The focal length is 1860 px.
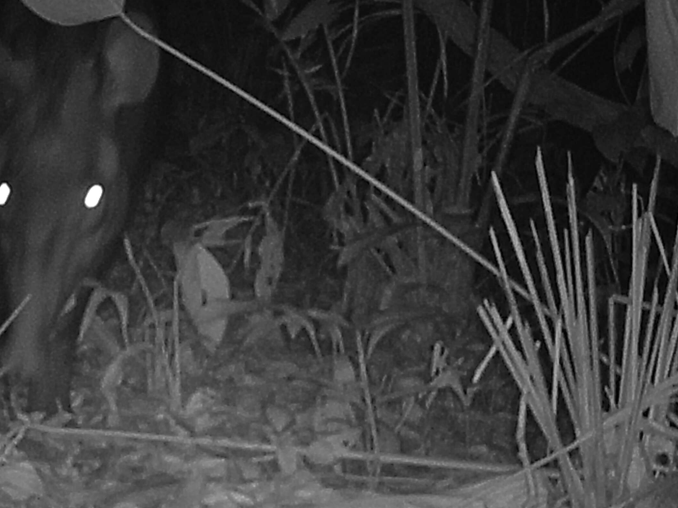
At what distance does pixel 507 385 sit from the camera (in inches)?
138

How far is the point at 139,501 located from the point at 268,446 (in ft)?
0.81

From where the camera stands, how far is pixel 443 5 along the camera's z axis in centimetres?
383

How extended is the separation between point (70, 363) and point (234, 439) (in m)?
0.39

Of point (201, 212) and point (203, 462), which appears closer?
point (203, 462)

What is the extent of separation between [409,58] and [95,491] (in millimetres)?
949

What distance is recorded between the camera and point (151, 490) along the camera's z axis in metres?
3.11

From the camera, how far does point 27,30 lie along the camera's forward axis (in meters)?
3.60

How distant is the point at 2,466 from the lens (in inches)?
123

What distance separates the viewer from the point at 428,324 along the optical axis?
11.3 feet

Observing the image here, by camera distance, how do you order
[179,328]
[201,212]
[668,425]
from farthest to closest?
1. [201,212]
2. [179,328]
3. [668,425]

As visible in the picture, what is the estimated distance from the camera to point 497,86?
4562 mm

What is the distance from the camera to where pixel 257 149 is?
4491 millimetres

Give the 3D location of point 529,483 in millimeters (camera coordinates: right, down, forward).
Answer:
(275, 333, 2714)

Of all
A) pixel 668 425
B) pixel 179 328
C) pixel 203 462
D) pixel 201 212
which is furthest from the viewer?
pixel 201 212

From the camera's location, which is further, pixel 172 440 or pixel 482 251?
pixel 482 251

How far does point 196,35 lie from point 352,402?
184cm

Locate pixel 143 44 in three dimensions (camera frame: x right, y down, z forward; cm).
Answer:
(-38, -41, 360)

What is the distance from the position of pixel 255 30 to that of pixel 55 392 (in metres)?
1.57

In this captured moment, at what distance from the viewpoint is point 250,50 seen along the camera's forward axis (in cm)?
464

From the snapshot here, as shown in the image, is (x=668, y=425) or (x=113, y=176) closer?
(x=668, y=425)

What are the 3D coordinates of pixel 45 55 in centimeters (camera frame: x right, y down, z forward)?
(-57, -38, 356)

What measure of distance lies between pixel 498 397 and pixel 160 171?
1.79 m
